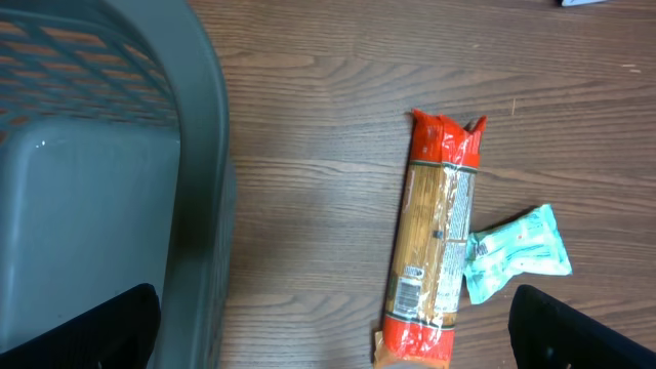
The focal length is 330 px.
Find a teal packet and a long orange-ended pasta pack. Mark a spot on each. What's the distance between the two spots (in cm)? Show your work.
Teal packet: at (520, 247), depth ≈ 38.8 cm
Long orange-ended pasta pack: at (415, 337), depth ≈ 37.7 cm
Difference across the image ≈ 16.1 cm
Depth difference = 38.8 − 37.7 = 1.1 cm
Straight-line distance = √(difference across the image² + depth difference²) = √(16.1² + 1.1²) = 16.1 cm
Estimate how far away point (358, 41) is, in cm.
39.9
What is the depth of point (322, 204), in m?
0.398
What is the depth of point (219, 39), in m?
0.386
